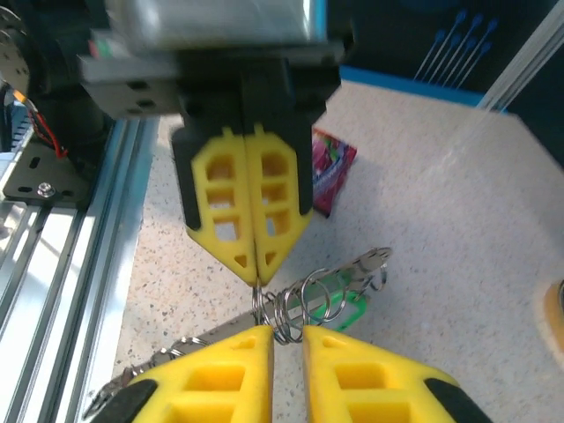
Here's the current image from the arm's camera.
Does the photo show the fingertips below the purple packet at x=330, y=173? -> Yes.
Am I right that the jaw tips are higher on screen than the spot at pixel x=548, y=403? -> Yes.
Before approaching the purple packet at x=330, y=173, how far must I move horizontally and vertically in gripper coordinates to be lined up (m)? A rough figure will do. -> Shift 0.05 m to the right and 0.07 m down.
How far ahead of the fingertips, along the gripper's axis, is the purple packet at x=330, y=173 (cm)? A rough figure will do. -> That'd be 33 cm.
